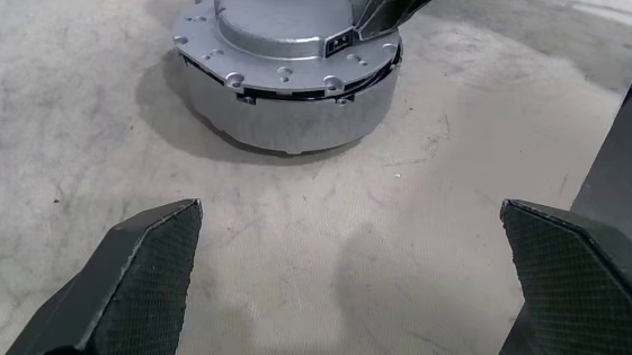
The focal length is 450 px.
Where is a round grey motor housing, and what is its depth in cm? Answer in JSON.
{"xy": [283, 77], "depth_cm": 16.1}
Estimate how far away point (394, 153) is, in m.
0.192
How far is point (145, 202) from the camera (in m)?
0.166
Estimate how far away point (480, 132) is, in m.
0.205
